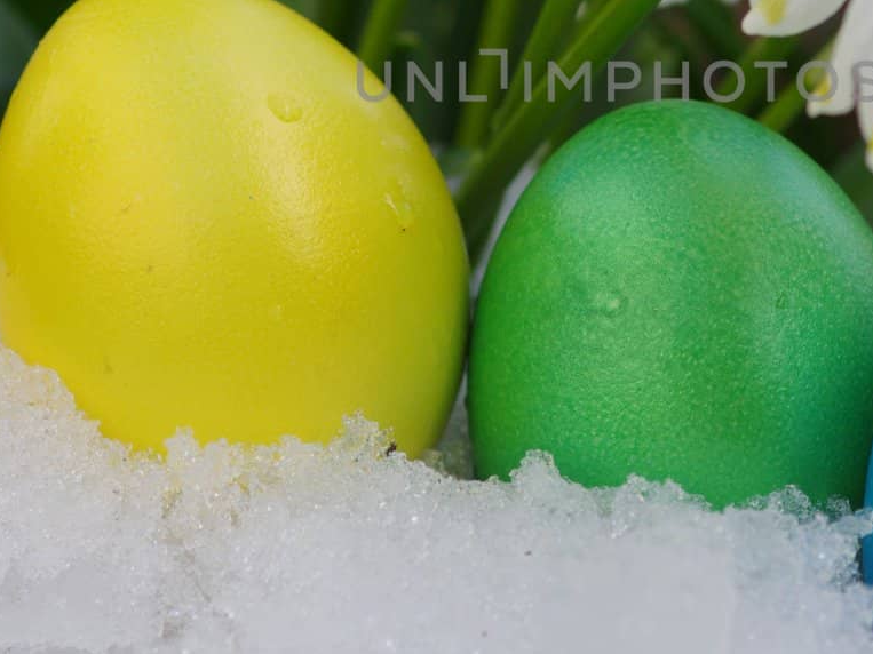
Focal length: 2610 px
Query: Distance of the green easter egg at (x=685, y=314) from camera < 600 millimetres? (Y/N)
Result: Y
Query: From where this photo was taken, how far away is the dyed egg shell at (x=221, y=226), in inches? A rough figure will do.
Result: Maybe 10 inches.
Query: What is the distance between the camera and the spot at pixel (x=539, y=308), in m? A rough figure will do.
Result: Approximately 0.26 metres.
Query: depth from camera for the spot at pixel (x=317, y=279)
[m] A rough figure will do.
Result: The camera is 0.26 metres from the spot at pixel (x=317, y=279).
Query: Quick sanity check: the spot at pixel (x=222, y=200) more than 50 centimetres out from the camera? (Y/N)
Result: N
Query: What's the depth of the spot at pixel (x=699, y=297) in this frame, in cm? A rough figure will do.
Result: 25 centimetres, roughly.
